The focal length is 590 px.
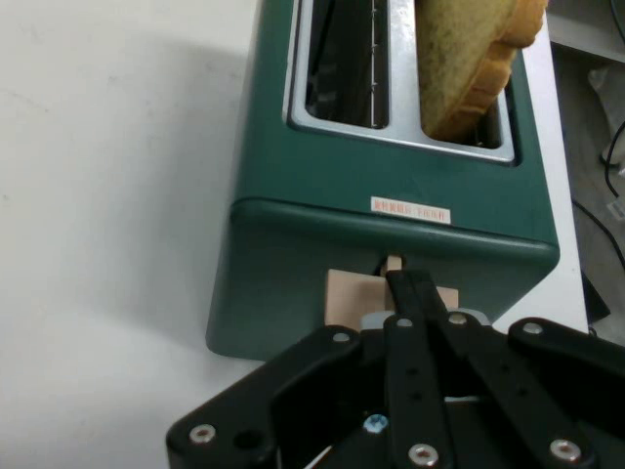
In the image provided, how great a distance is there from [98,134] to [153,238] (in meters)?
0.09

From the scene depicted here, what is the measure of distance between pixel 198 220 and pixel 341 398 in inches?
10.91

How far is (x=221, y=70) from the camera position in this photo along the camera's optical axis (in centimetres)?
47.3

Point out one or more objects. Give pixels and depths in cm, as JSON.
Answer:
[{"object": "tan lever", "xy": [348, 294], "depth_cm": 20.9}]

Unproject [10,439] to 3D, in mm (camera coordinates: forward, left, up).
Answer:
(311, 158, -107)

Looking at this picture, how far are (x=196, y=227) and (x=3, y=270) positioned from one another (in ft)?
0.38

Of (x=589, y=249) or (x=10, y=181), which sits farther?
(x=589, y=249)

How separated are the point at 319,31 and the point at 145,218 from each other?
0.539ft

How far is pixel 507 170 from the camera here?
0.808 feet

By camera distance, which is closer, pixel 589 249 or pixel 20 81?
pixel 20 81

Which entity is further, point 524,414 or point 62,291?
point 62,291

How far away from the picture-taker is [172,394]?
339 millimetres

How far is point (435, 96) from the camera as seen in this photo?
0.30 metres

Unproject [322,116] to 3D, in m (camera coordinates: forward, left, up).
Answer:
(0.369, -0.006, 0.073)

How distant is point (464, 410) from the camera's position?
4.63 inches

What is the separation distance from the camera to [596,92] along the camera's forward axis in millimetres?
1544

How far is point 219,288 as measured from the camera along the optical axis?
0.901 feet

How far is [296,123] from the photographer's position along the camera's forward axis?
23.7 centimetres
